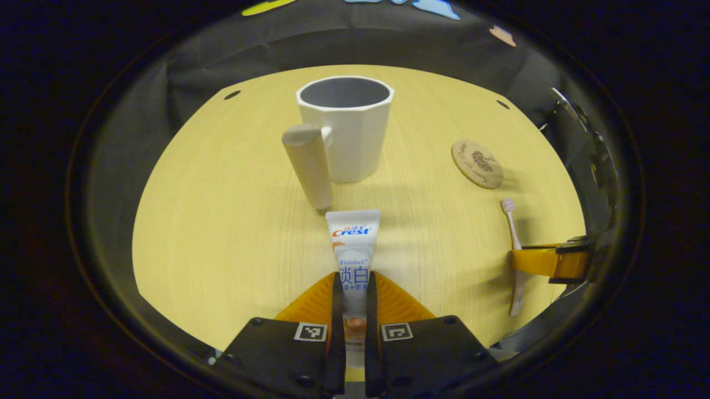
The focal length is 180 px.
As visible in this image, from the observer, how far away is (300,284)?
14.4 cm

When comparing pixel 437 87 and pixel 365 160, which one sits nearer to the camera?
pixel 365 160

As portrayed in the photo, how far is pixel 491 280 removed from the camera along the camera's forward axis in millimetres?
137

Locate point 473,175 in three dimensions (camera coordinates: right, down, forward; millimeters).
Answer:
(160, -39, 197)

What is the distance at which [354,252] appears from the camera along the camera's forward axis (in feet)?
0.434

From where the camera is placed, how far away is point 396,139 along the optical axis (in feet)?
0.753

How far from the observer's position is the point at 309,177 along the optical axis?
0.374ft

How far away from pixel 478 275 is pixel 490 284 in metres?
0.026

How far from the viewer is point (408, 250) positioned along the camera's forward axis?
16.0 centimetres

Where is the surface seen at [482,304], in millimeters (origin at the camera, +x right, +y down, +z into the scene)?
(145, 133, 125)

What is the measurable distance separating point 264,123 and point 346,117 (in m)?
0.226

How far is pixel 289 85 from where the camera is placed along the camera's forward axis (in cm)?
33.1

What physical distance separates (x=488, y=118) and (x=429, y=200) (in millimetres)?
344

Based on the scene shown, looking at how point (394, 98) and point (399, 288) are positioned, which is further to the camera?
point (394, 98)

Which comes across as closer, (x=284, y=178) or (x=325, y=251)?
(x=325, y=251)

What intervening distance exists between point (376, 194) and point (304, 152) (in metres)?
0.113

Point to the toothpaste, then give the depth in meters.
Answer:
(353, 252), 0.132 meters

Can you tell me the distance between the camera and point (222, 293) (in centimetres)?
12.9

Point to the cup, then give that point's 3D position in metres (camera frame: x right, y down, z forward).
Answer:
[345,131], at (-0.007, -0.061, 0.124)
